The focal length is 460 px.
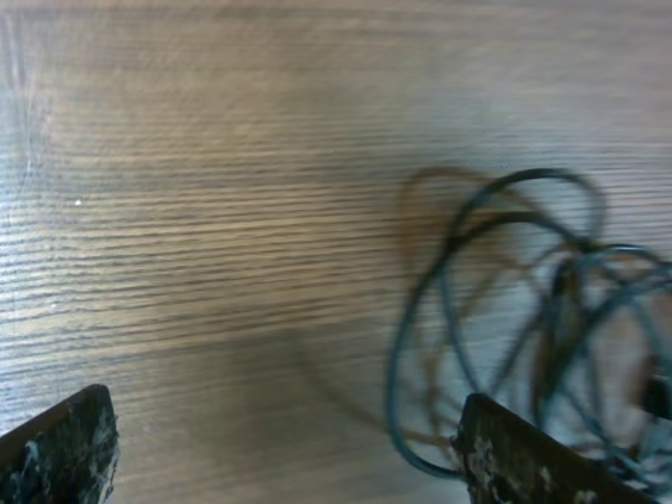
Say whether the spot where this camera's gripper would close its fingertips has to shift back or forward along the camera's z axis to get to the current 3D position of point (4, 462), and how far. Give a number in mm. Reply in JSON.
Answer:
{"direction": "back", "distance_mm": 38}

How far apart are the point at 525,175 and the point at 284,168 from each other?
0.10 m

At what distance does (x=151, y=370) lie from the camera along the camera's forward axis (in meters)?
0.15

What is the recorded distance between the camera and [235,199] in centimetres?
14.7

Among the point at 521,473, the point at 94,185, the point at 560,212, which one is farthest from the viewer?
the point at 560,212

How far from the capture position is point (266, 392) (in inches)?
6.41

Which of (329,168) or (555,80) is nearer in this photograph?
(329,168)

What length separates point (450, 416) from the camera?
0.20m

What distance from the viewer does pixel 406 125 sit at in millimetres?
164

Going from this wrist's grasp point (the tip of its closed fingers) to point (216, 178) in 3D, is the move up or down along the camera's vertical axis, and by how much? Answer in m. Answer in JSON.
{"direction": "up", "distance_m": 0.058}

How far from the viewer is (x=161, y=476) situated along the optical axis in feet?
0.51

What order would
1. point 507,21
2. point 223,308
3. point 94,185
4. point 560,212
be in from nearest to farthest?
point 94,185, point 223,308, point 507,21, point 560,212

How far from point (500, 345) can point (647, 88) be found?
0.12m

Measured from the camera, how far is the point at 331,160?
0.16 m

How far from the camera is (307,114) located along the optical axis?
151mm

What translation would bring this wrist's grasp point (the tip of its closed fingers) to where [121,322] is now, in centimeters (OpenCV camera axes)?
(-5.9, -1.1, 4.6)

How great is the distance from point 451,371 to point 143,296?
0.12 metres

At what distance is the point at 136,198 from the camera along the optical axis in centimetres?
13.6

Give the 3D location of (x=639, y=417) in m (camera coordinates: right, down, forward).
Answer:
(0.149, 0.082, 0.237)

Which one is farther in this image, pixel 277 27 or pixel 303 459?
pixel 303 459

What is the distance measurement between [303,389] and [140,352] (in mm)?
60

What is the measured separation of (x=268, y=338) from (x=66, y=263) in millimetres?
70

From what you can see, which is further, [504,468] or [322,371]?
[322,371]

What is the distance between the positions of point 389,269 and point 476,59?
0.271 ft

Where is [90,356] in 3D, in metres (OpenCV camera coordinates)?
(-0.079, 0.034, 0.139)

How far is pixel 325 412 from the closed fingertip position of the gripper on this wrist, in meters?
0.08

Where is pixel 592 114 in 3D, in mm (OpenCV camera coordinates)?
(104, -56, 193)
